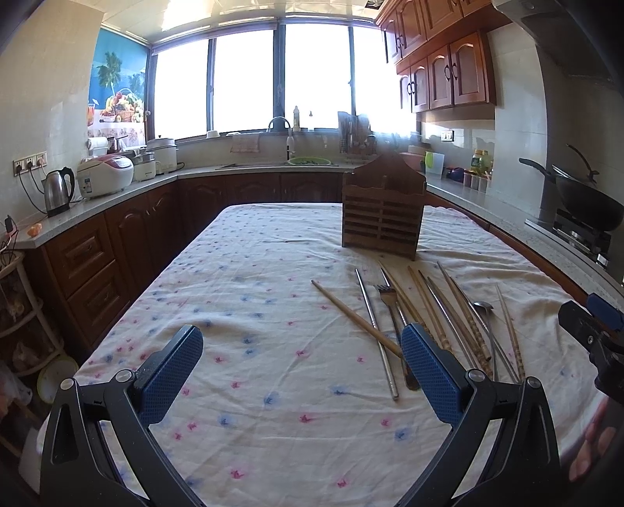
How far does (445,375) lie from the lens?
64 mm

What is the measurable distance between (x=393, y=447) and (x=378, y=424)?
0.96 inches

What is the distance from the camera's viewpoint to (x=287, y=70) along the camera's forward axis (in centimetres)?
169.8

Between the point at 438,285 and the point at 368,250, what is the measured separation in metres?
0.15

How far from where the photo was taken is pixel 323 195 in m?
1.47

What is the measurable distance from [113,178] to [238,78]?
1545 mm

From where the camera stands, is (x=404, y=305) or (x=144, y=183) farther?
(x=144, y=183)

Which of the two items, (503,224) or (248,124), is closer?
(503,224)

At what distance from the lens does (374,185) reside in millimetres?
434

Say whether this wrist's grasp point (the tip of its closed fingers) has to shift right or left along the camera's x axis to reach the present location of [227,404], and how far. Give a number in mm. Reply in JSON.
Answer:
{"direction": "left", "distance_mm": 58}

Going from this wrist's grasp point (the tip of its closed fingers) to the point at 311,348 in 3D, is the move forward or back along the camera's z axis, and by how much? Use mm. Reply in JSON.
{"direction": "forward", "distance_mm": 92}

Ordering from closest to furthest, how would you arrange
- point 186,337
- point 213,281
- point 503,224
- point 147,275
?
point 186,337 < point 213,281 < point 503,224 < point 147,275

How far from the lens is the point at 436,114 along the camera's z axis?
1.30m

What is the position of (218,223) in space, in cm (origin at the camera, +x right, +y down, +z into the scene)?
(-20.5, -8.1, 57.9)

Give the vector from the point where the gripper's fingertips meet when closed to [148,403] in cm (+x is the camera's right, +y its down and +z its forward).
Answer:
(-4.9, 1.3, -7.5)

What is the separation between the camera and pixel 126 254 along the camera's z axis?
37.51 inches

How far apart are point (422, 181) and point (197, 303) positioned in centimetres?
41.9

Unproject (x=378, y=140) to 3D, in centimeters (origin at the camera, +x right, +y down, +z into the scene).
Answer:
(60.1, -89.2, 164.2)

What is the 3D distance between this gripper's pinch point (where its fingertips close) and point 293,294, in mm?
178

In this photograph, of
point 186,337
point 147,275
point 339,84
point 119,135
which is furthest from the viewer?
point 339,84

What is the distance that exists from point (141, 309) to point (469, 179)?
1.44 metres

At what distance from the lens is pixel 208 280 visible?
33.6 centimetres

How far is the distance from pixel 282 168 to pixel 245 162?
2.096 ft

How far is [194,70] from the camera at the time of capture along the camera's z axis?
1637 millimetres

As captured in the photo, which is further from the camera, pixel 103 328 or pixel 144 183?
pixel 144 183

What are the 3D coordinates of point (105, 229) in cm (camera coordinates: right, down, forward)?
(-85.1, -11.5, 79.7)

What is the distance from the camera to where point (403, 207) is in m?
0.37
